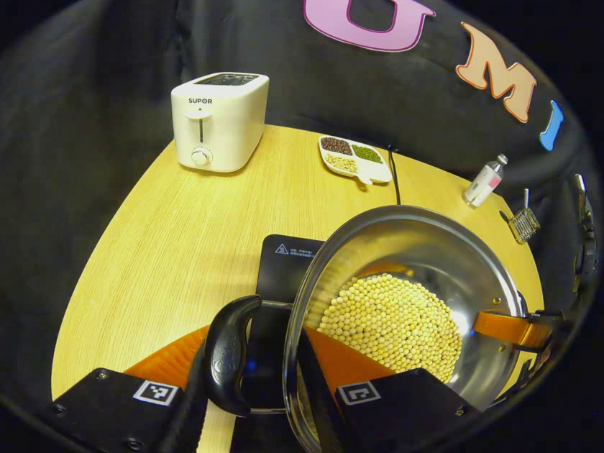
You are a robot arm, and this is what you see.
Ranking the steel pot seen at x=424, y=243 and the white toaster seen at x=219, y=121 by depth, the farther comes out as the white toaster.
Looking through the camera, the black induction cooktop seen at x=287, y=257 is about 230 millimetres away.
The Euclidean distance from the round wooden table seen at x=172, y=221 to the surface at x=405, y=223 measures 285 millimetres.
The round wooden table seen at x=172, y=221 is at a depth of 282 millimetres.
